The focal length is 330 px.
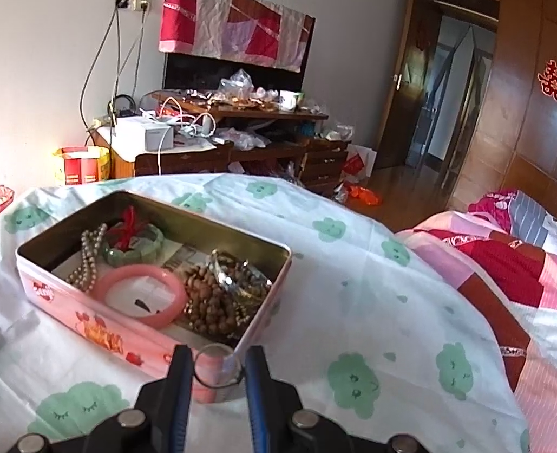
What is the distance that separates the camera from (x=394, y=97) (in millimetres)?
2933

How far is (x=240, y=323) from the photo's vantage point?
0.237 meters

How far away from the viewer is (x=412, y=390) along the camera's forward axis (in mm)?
240

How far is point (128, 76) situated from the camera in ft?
4.358

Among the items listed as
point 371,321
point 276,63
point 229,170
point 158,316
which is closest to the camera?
point 158,316

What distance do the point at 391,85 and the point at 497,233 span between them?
2.598 metres

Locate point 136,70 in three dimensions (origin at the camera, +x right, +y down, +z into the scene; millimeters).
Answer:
(-625, -759, 1338)

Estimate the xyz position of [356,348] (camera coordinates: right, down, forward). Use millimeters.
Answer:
(72, 104, 273)

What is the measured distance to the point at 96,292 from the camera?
0.796 feet

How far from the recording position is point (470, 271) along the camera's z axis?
51.5cm

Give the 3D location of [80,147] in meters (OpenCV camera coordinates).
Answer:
(-0.863, -0.386, 1.274)

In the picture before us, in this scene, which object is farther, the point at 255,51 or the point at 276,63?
the point at 276,63

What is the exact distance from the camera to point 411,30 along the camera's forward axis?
2.599 m

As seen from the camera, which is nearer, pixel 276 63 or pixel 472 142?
pixel 276 63

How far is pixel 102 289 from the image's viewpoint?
249mm

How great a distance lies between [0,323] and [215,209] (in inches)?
11.34

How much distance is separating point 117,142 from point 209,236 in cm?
109.6

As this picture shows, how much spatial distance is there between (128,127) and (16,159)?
1.955 feet

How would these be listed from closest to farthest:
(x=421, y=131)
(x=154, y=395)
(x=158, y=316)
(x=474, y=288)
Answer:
(x=154, y=395)
(x=158, y=316)
(x=474, y=288)
(x=421, y=131)

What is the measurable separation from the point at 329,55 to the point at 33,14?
1.867 metres

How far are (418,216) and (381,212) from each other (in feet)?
1.594

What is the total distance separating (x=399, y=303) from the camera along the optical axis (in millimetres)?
341

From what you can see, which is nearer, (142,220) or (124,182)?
(142,220)
